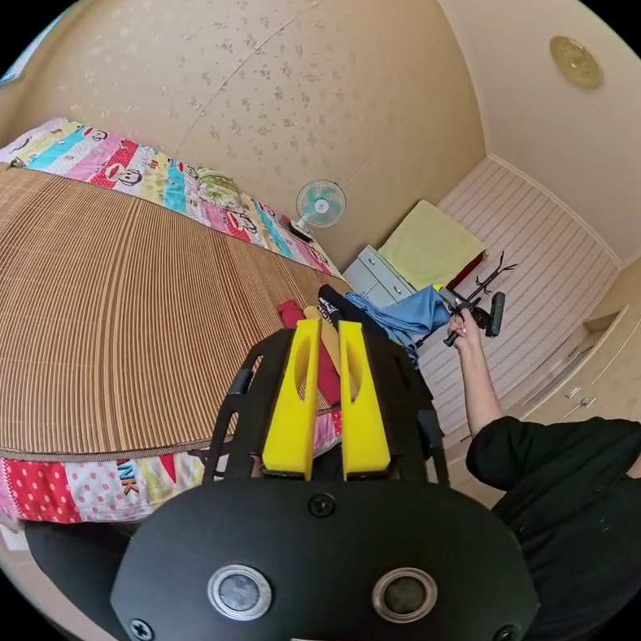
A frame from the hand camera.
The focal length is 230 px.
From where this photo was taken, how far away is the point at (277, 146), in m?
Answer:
About 1.380 meters.
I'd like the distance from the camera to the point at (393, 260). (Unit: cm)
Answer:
Maybe 245.7 centimeters.
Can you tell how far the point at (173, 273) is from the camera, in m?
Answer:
Roughly 0.551 meters.
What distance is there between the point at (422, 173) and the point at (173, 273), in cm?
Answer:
The distance is about 260.8 centimeters.
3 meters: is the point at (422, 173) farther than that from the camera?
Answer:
no
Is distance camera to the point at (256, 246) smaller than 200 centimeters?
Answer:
yes
